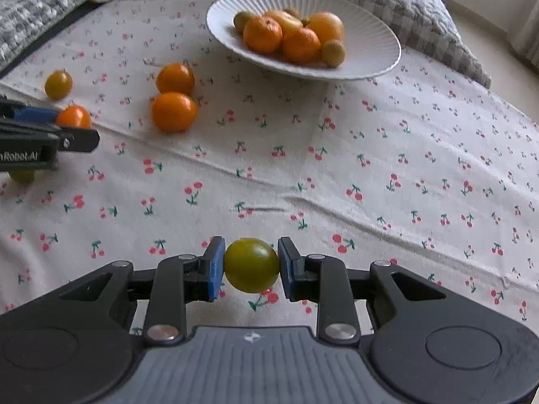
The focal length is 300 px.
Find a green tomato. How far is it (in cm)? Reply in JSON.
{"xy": [252, 267], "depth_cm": 12.7}
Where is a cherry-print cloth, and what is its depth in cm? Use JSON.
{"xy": [411, 167], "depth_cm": 24.4}
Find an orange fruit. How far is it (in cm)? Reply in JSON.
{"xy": [263, 33], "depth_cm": 25.7}
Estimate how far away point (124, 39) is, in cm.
33.2
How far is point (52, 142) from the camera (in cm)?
13.9
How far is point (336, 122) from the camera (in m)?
0.26
